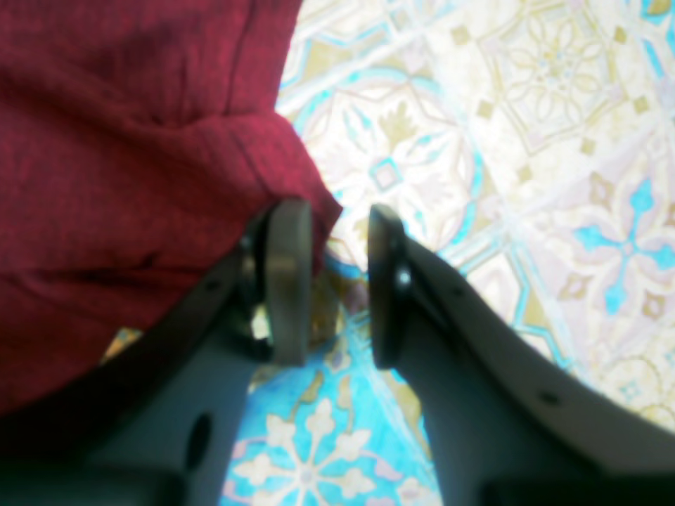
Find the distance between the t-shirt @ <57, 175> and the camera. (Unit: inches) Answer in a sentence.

The distance from the camera to the t-shirt @ <57, 175> comes out to 5.1in.

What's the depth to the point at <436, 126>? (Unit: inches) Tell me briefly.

The point at <436, 126> lies at roughly 6.4in from the camera.

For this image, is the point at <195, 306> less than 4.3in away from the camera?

yes

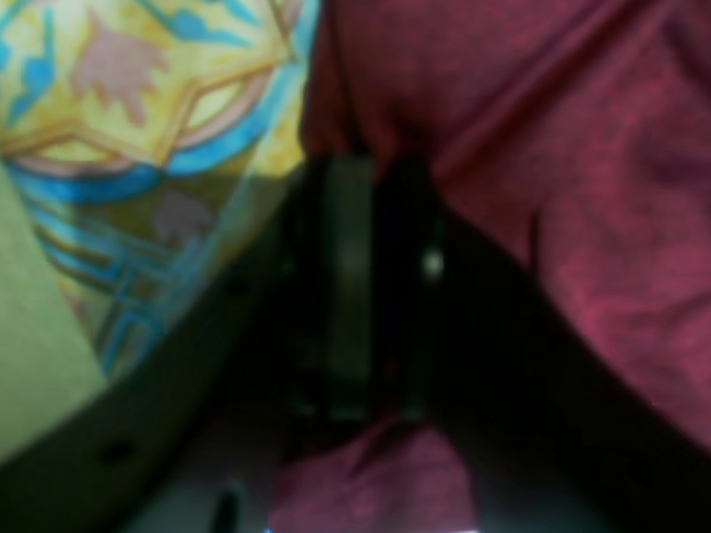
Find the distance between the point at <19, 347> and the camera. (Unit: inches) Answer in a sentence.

The distance from the camera to the point at <19, 347> comes out to 33.8in.

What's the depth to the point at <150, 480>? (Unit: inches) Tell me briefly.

The point at <150, 480> lies at roughly 2.2in from the camera.

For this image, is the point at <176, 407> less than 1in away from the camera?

no

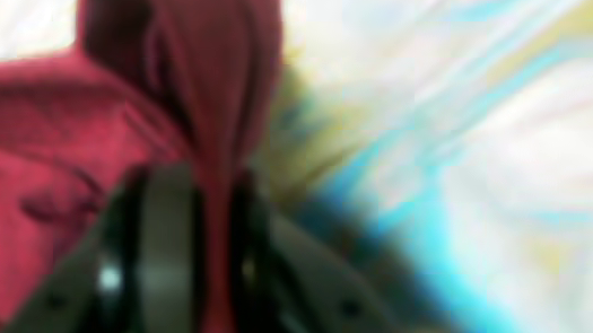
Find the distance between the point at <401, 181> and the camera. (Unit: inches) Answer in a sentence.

The distance from the camera to the point at <401, 181> comes out to 5.7in.

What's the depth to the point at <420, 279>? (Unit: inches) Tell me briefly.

The point at <420, 279> lies at roughly 5.6in from the camera.

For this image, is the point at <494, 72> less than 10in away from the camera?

yes

